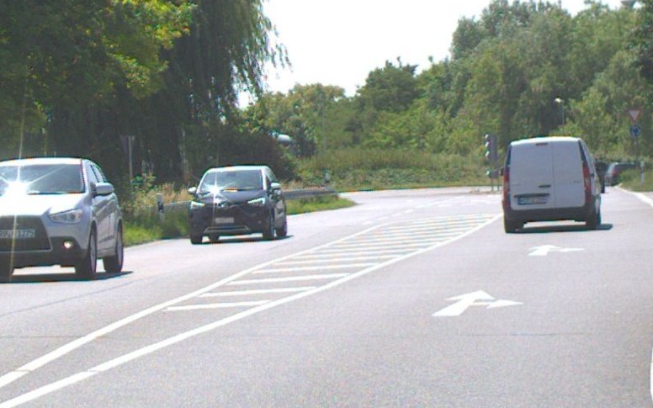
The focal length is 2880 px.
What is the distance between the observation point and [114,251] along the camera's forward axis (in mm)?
37149

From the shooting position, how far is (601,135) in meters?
54.2

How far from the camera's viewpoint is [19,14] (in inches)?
2652

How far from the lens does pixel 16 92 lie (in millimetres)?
66975

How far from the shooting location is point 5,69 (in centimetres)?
7198

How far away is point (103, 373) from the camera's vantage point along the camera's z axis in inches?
742
